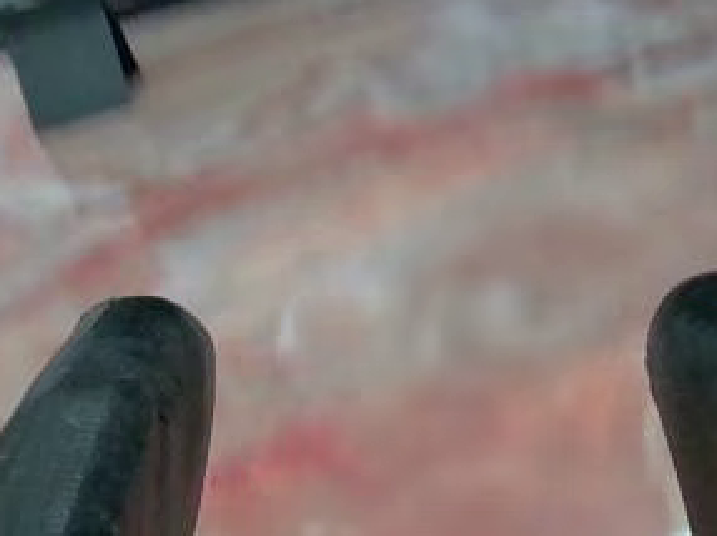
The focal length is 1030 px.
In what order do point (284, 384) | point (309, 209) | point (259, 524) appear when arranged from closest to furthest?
point (259, 524) < point (284, 384) < point (309, 209)

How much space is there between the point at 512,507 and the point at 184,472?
0.185 meters

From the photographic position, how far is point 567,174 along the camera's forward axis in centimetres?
41.7

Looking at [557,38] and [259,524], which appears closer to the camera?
[259,524]

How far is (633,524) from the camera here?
0.246 m

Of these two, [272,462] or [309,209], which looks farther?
[309,209]

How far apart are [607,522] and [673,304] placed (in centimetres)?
16.2

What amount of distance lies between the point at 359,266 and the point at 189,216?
11.5cm

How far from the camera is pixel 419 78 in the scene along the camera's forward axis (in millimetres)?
557

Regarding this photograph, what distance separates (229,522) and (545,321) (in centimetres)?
12.0

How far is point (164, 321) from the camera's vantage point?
0.096 meters

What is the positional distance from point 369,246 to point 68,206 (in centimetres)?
19.5

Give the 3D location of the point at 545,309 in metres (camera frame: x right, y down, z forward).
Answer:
(0.061, 0.014, 0.335)

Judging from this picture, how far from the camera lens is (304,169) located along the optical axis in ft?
1.597

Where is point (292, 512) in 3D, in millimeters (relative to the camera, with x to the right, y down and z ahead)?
(-18, 68, 280)

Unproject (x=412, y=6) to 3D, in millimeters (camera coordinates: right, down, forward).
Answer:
(36, -176, 691)

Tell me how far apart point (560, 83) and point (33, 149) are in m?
0.321

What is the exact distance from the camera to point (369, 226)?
0.417 m

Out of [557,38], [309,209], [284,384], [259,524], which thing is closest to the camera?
[259,524]

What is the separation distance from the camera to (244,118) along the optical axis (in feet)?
1.885

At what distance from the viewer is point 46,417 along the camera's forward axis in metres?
0.076

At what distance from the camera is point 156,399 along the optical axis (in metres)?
0.081

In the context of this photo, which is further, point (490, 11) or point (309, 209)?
point (490, 11)
